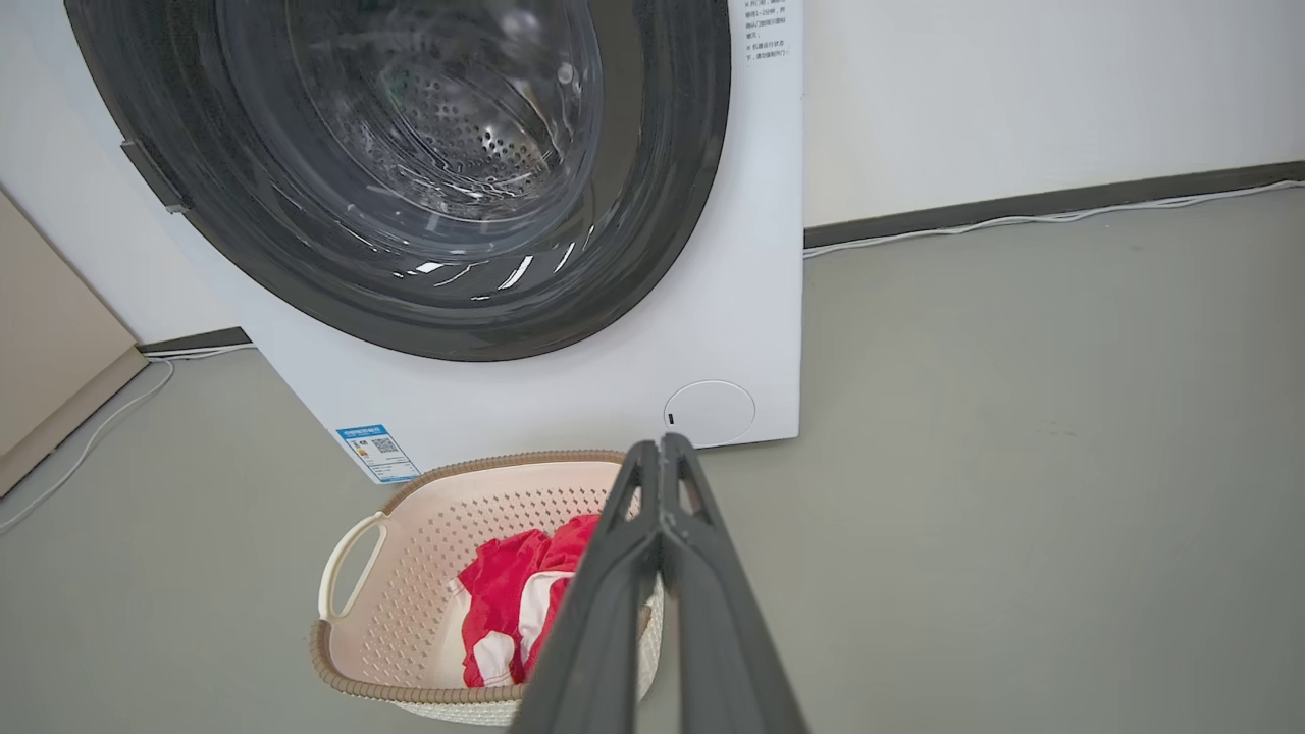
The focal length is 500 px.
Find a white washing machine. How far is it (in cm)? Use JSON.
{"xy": [473, 185], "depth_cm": 50.1}
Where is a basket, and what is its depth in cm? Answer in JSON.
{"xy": [382, 645], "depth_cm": 48.6}
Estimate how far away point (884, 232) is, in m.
1.052
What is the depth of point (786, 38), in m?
0.388
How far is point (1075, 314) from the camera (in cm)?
78.6
